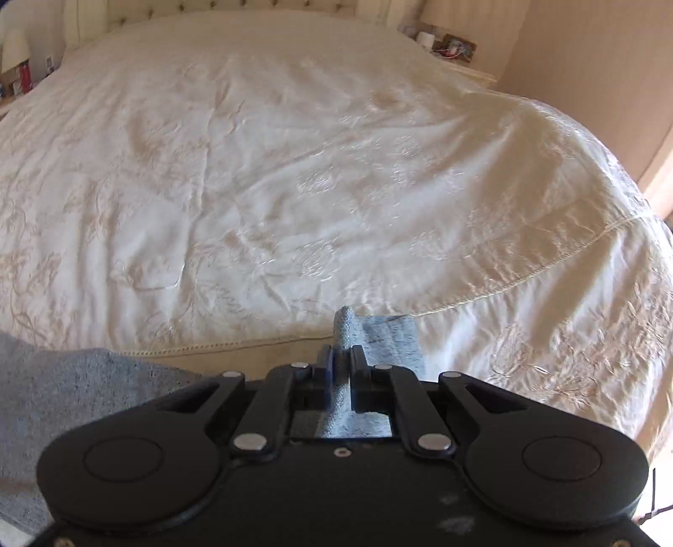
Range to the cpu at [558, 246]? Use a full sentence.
I can't see the cpu here.
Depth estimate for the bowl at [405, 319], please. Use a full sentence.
No bowl in view, so I can't say.
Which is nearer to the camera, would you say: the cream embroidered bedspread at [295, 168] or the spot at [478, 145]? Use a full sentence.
Weighing the cream embroidered bedspread at [295, 168] against the spot at [478, 145] for camera distance, the nearer is the cream embroidered bedspread at [295, 168].
